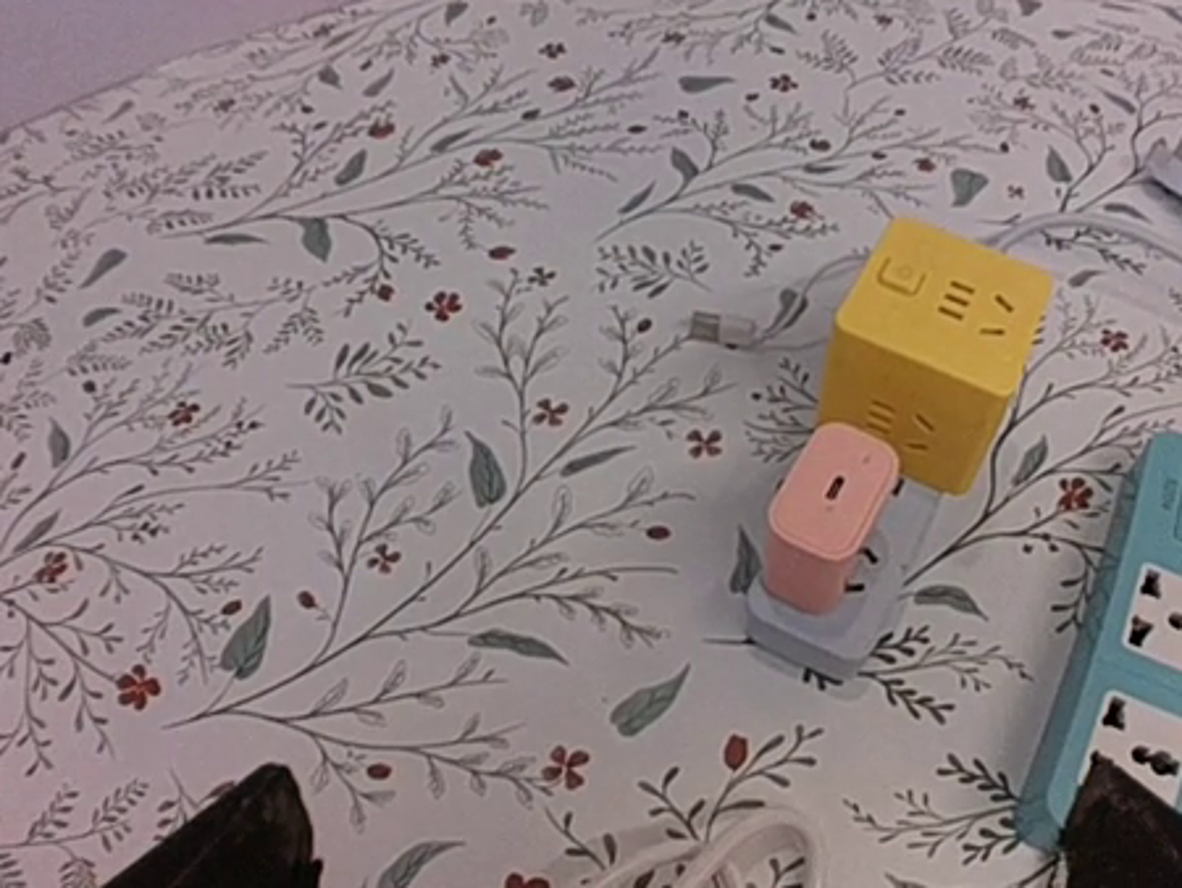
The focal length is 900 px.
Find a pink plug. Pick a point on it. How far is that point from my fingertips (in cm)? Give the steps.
Where the fingertips would meet: at (688, 837), depth ≈ 9.3 cm
Pink plug: at (826, 510), depth ≈ 24.6 cm
Forward = object depth − fingertip depth = 24.6 − 9.3 = 15.3 cm
Right of the fingertips ≈ 3.9 cm
Down from the fingertips ≈ -1.4 cm
Straight-line distance = √(forward² + right² + down²) = √(15.3² + 3.9² + (-1.4)²) = 15.9 cm
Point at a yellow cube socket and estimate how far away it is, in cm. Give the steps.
Position in the image: (936, 327)
Edges: (842, 311), (1013, 391)
Apparent size = √((1013 − 842)² + (391 − 311)²) = 189 px
Real size ≈ 5.7 cm
Depth = focal length × real size ÷ apparent size = 900 × 5.7 ÷ 189 = 27.1 cm
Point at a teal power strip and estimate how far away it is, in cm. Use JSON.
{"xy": [1141, 700], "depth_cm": 24.4}
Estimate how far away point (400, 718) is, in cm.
27.5
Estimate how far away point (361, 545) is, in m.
0.316
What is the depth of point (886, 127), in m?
0.468
